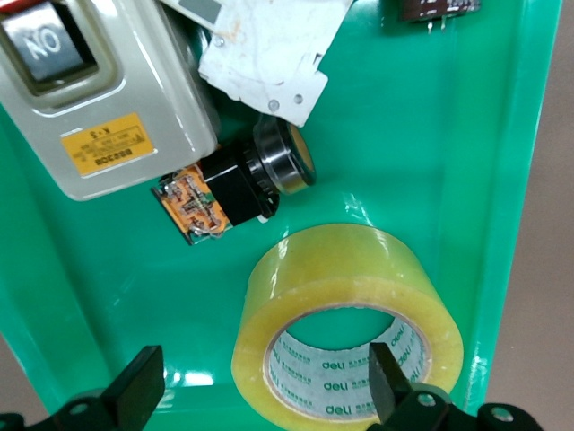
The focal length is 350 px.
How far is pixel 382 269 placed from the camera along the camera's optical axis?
15.5cm

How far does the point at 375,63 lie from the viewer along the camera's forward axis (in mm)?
151

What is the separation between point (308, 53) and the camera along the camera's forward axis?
120 mm

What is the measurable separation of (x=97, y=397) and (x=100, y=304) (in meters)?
0.112

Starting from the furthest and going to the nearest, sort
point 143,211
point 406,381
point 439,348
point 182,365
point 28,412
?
1. point 28,412
2. point 182,365
3. point 143,211
4. point 439,348
5. point 406,381

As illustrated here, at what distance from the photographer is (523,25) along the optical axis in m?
0.124

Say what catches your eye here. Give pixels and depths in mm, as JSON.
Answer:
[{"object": "beige switch box", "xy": [91, 99], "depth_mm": 112}, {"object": "black push-button", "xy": [247, 180], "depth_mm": 145}, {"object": "green tray", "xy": [430, 134], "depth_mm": 165}, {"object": "yellow translucent tape", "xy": [346, 269], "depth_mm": 153}]

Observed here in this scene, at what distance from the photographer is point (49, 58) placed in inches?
4.16

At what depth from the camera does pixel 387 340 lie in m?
0.214

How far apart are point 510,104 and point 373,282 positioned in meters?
0.089

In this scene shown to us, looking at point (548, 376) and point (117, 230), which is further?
point (548, 376)

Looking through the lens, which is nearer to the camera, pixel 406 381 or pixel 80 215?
pixel 406 381

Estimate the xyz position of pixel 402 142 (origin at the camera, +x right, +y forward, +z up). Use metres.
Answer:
(0.054, 0.166, 0.037)

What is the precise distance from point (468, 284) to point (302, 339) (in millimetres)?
105

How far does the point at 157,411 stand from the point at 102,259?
0.421ft

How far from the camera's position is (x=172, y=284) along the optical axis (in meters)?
0.204

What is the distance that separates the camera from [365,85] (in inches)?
6.11

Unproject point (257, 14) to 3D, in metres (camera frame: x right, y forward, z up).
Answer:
(-0.011, 0.115, 0.068)
